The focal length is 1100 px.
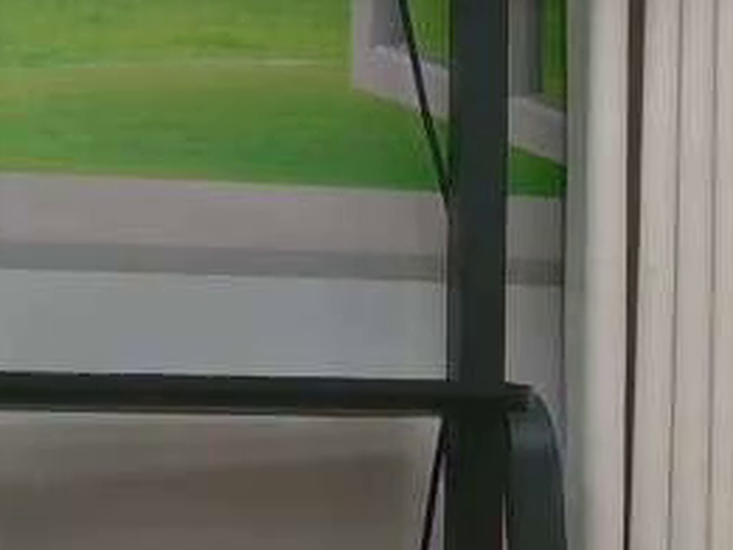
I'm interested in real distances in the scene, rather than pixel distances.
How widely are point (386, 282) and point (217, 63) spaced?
24.9cm

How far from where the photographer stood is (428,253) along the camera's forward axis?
40.99 inches

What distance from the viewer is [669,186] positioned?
3.107 ft

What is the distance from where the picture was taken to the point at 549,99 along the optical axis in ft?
3.54

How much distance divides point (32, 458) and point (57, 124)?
295 mm

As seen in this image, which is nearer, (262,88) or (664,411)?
(664,411)

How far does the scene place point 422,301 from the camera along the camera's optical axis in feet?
3.39

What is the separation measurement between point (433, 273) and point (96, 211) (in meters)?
0.31

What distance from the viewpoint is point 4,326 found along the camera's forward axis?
3.129 feet

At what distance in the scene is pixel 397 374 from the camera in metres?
1.02

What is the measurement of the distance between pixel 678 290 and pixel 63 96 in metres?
0.56

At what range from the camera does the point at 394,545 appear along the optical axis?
3.271 ft

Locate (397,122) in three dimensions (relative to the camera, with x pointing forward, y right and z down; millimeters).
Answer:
(1050, 28, -139)

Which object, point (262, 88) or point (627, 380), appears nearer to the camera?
point (627, 380)

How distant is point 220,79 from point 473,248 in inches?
11.06

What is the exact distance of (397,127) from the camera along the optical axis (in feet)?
3.44

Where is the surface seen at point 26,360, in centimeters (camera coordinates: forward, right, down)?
(95.3, -29.8, 7.5)

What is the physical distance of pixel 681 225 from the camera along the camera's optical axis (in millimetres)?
943

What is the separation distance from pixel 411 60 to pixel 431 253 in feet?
0.59

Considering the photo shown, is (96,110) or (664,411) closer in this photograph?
(664,411)

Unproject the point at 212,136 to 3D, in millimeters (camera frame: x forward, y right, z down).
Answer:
(1012, -140, -123)
